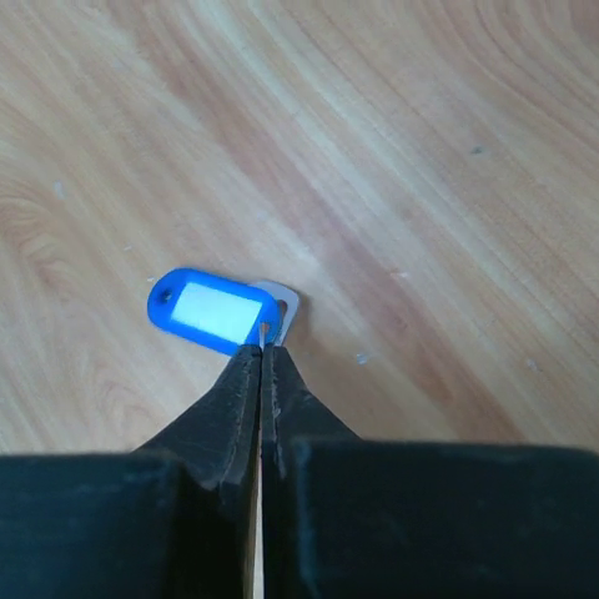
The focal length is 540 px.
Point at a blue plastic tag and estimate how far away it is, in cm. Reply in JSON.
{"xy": [202, 306], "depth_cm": 16.7}
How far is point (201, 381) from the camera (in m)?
0.178
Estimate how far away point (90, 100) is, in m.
0.191
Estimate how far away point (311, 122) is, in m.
0.158
